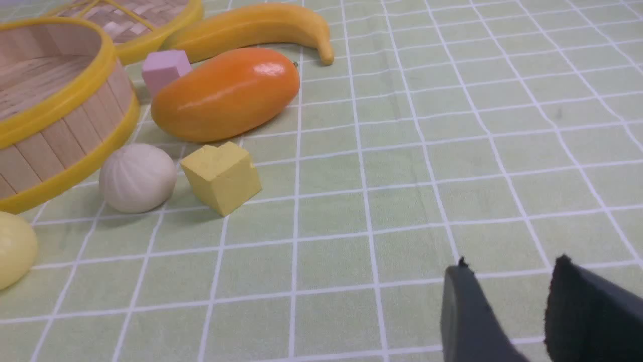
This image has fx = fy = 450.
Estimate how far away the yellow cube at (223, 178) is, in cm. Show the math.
Actual size: about 4.7 cm
Edge pixels: (204, 145), (240, 205)
Apparent size = sqrt((240 - 204)^2 + (205 - 145)^2) = 70 px
Depth = focal length * actual size / apparent size = 450 * 4.7 / 70 = 30.2 cm
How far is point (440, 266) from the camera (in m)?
0.261
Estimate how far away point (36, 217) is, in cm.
33.2
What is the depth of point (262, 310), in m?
0.254
